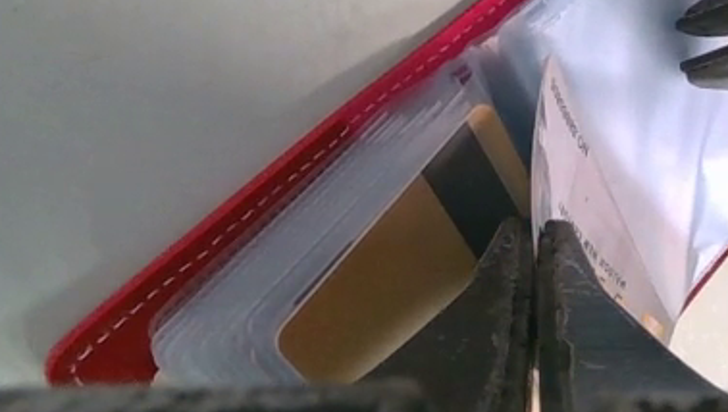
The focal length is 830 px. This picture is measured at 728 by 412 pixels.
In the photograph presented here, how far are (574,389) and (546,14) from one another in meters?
0.10

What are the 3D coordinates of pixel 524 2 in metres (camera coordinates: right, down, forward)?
(0.030, -0.039, 0.153)

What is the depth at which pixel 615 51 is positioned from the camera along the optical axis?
6.46 inches

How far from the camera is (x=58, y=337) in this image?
0.440 ft

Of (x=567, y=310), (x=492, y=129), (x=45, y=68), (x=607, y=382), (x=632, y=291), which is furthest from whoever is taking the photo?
(x=632, y=291)

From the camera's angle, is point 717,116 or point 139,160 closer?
point 139,160

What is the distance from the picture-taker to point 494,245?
0.422 feet

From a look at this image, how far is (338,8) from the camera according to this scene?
139mm

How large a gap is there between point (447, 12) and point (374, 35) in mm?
15

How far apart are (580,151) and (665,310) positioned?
0.177 feet

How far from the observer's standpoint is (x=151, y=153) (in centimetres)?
13.2

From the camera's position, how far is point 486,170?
0.14 meters

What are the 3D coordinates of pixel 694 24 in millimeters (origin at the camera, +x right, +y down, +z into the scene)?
(70, -38, 164)

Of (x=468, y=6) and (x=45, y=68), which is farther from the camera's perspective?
(x=468, y=6)

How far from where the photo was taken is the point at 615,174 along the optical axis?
0.17m

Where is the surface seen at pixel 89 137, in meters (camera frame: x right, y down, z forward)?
(-0.038, -0.010, 0.128)

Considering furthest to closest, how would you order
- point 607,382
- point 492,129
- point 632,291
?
point 632,291 → point 492,129 → point 607,382

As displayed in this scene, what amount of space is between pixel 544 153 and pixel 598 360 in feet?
0.25

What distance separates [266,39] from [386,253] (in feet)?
0.13

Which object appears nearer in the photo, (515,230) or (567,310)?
(567,310)

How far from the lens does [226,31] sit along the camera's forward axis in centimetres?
13.2

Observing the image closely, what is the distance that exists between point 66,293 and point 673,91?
4.92 inches

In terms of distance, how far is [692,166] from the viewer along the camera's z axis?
0.609 feet
